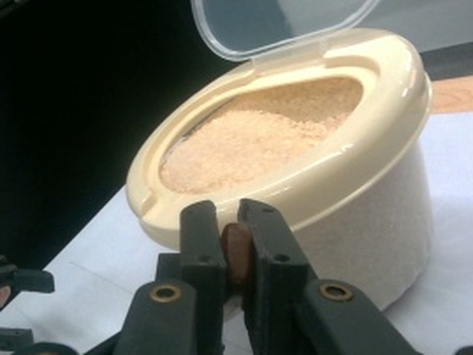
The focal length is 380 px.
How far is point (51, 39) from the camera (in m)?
1.17
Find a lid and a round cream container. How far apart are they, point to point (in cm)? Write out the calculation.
Lid: at (247, 27), depth ≈ 29.8 cm
Round cream container: at (326, 94), depth ≈ 26.4 cm
Difference across the image ≈ 8.0 cm
Depth difference = 29.8 - 26.4 = 3.4 cm
Total distance = √(difference across the image² + depth difference²) = √(8.0² + 3.4²) = 8.7 cm
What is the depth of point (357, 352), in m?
0.06
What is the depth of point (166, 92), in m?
1.48
